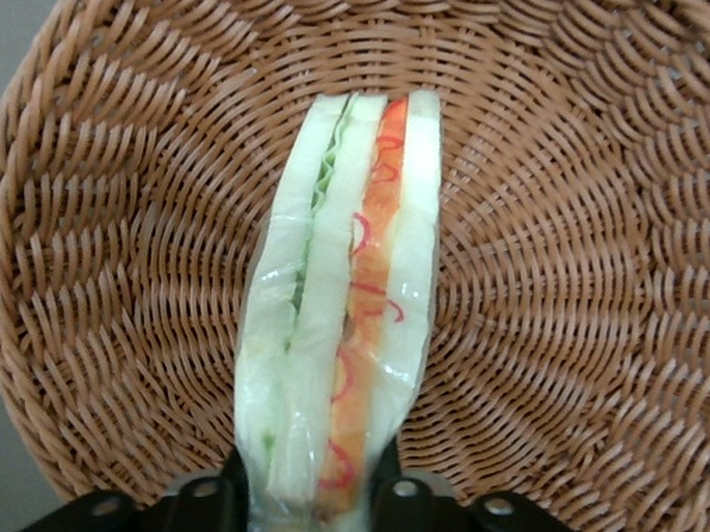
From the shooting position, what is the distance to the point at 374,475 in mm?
131

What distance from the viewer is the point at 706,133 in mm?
181

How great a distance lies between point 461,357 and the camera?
234 mm

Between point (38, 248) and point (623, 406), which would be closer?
point (38, 248)

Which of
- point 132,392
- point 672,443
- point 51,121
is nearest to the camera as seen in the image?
point 51,121

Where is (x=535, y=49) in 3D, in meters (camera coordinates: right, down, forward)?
(0.069, -0.083, 0.207)

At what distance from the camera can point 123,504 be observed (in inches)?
4.44

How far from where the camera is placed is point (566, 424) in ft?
0.774

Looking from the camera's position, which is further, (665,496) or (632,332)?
(632,332)

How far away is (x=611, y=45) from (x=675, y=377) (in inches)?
5.08

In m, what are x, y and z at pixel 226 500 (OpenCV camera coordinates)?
(-0.027, 0.050, 0.115)

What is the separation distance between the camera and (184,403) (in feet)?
0.813

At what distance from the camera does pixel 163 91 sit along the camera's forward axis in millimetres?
208

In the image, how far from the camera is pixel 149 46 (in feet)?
0.620

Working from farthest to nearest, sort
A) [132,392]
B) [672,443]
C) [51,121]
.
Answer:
[132,392], [672,443], [51,121]

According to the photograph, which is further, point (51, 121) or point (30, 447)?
point (30, 447)

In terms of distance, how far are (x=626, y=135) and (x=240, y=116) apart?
151mm

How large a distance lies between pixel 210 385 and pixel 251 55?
14.0 centimetres

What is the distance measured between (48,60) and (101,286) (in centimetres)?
9.1

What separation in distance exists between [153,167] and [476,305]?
14.6cm

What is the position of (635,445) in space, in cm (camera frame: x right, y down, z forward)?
(11.5, 7.4, 22.0)

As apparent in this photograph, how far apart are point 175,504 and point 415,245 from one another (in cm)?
8.8

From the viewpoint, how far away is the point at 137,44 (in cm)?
18.8
